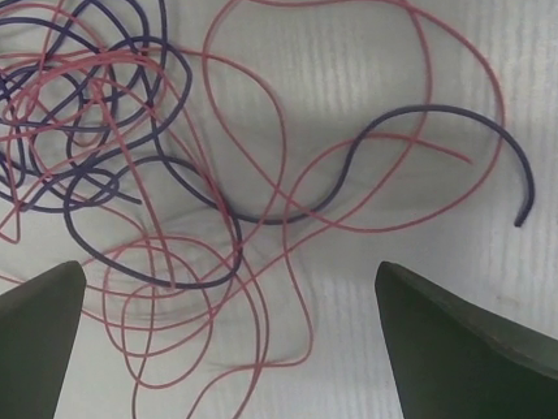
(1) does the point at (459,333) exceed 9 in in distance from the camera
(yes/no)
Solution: no
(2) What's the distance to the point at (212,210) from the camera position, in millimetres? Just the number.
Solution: 189
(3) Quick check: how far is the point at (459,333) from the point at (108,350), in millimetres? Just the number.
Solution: 166
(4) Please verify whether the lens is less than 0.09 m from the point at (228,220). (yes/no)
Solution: no
